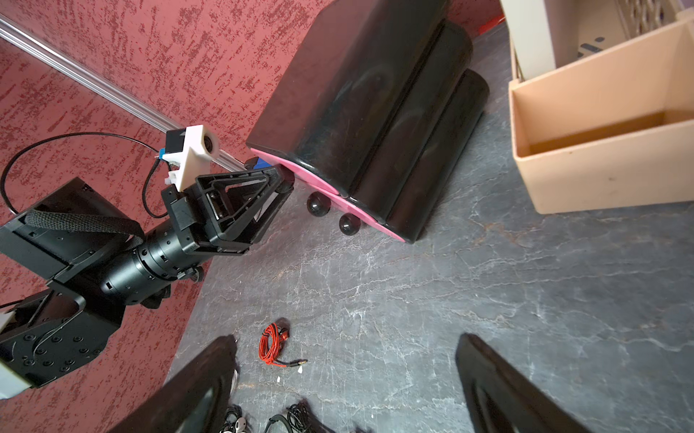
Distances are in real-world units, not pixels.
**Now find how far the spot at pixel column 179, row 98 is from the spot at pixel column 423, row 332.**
781 mm

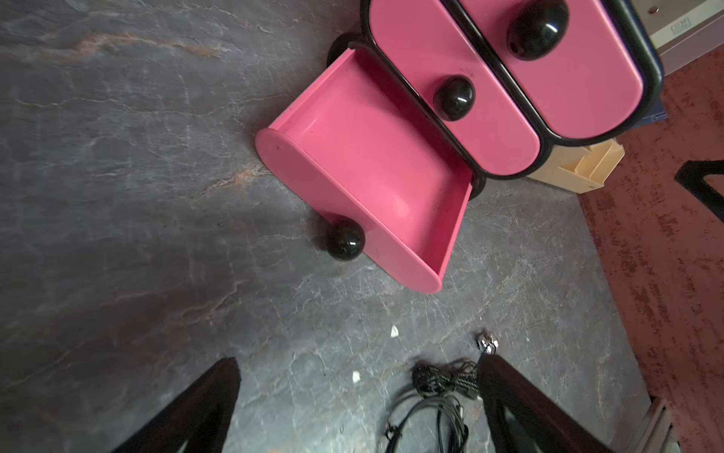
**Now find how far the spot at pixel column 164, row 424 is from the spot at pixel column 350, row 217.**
141 mm

